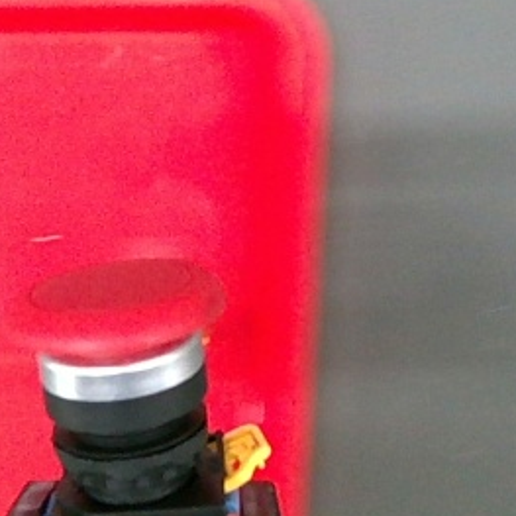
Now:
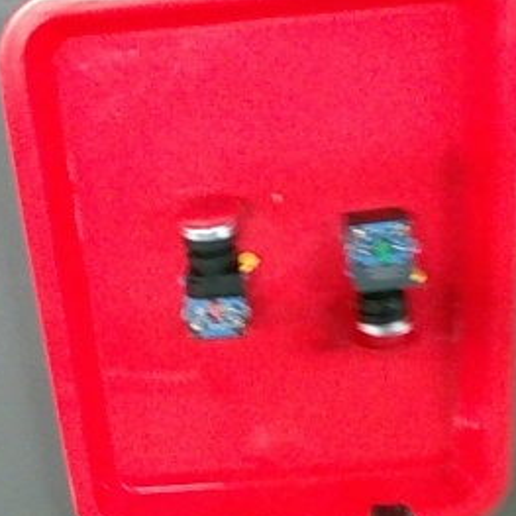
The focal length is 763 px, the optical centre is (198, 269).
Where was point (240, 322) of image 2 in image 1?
out of view
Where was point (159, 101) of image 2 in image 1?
out of view
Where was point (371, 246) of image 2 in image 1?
hidden
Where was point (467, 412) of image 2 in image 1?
hidden
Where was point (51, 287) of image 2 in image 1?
out of view
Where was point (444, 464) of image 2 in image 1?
out of view
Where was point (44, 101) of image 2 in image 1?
out of view
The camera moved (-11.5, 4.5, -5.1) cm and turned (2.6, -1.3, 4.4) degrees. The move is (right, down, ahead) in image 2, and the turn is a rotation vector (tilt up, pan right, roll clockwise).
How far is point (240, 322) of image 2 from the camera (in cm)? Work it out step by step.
In image 1: out of view, so can't triangulate
Depth: about 41.6 cm
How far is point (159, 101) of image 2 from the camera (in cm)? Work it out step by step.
In image 1: out of view, so can't triangulate
Depth: about 41.1 cm
